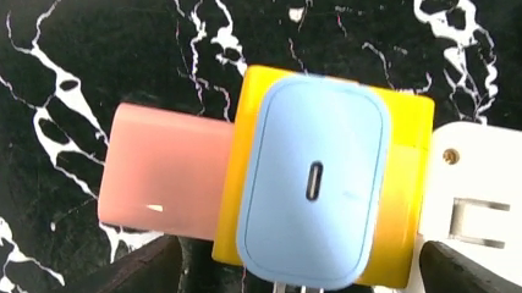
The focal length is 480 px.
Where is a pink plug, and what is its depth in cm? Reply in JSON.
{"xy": [160, 184], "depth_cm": 15.8}
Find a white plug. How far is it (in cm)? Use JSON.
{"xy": [507, 204], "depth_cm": 15.7}
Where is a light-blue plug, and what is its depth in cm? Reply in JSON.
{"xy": [312, 184], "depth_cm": 9.6}
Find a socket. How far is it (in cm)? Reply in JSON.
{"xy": [410, 192], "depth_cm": 14.1}
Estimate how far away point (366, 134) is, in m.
0.10
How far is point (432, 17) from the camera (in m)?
0.20
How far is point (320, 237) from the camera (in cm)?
9.5
